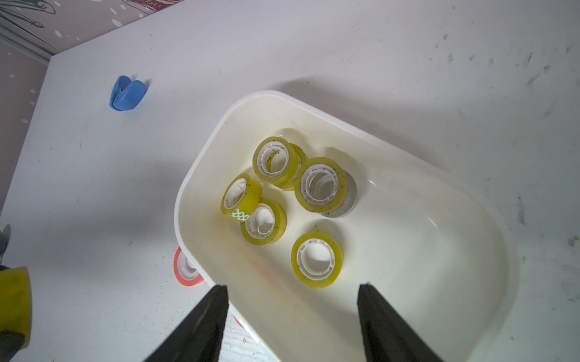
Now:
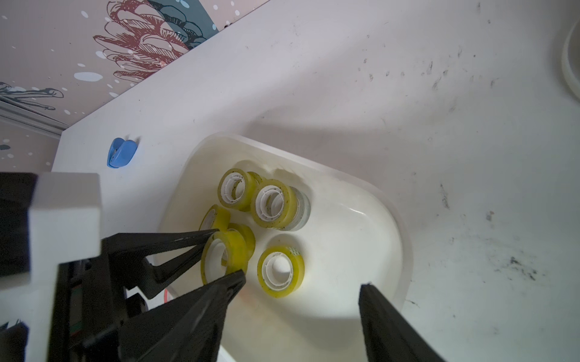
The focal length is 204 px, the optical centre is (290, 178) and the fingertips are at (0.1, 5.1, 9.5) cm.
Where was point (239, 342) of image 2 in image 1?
[267, 324]
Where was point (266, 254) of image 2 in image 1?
[304, 239]
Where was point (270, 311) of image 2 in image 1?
[299, 300]
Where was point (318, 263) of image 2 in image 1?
[360, 258]
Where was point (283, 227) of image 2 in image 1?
[328, 213]
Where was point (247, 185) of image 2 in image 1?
[290, 159]
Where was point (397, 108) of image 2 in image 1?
[478, 100]
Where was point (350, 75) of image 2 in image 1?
[423, 51]
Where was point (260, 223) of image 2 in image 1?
[305, 205]
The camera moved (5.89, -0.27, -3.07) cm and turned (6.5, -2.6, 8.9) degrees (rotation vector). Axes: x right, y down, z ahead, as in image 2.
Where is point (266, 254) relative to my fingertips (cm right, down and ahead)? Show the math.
Match in image 1: (304, 239)
Lens distortion: small
Without the rotation = (304, 239) rotated by (-6.5, 2.6, -8.9) degrees = (326, 262)
Disparity in x = 326 − 266 = 60 px
Pixels from centre = 326 − 290 = 36 px
Depth = (focal length × move right − pixels from centre × move ahead) / disparity = (204 × 5.89 − 36 × (-3.07)) / 60 = (1201.56 − (-110.52)) / 60 = 1312.08 / 60 = 21.9 cm
Right of the camera ≈ -2.6 cm
Down from the camera ≈ 7.6 cm
Offset = (right, down, depth) − fingertips = (-2.6, 7.6, 21.9) − (0.1, 5.1, 9.5) = (-2.7, 2.5, 12.4) cm
If I closed now, would that point be between the fingertips? no
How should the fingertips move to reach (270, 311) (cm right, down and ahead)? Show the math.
Match in image 1: (299, 300)
Lens distortion: small
Without the rotation = (299, 300) rotated by (-6.5, 2.6, -8.9) degrees = (332, 331)
Disparity in x = 332 − 270 = 62 px
Pixels from centre = 332 − 290 = 42 px
Depth = (focal length × move right − pixels from centre × move ahead) / disparity = (204 × 5.89 − 42 × (-3.07)) / 62 = (1201.56 − (-128.94)) / 62 = 1330.5 / 62 = 21.5 cm
Right of the camera ≈ -2.2 cm
Down from the camera ≈ 13.1 cm
Offset = (right, down, depth) − fingertips = (-2.2, 13.1, 21.5) − (0.1, 5.1, 9.5) = (-2.3, 8.0, 12.0) cm
If I closed now, would that point be between the fingertips? no
